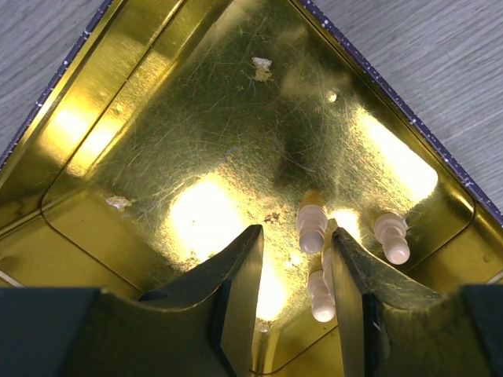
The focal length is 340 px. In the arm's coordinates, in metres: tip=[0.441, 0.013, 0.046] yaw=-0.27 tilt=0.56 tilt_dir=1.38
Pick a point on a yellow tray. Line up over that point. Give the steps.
Yellow tray: at (90, 157)
Spot straight below the gripper: (296, 220)
Error right in the image ≈ -0.102 m
Error up in the image ≈ 0.029 m
Image right, in the arm's axes = (cos(yaw), sin(yaw)) = (cos(-0.27), sin(-0.27)) = (0.964, -0.267)
Image up, in the arm's axes = (-sin(yaw), cos(yaw)) = (0.267, 0.964)
Move = error right × image right + error up × image up = -0.102 × (0.964, -0.267) + 0.029 × (0.267, 0.964) = (-0.091, 0.055) m
Target = tip + move = (0.441, 0.013) + (-0.091, 0.055) = (0.350, 0.068) m
Distance to move = √((-0.091)² + 0.055²) = 0.106 m
Already lined up (within 0.02 m)? 0.106 ≥ 0.02, so no
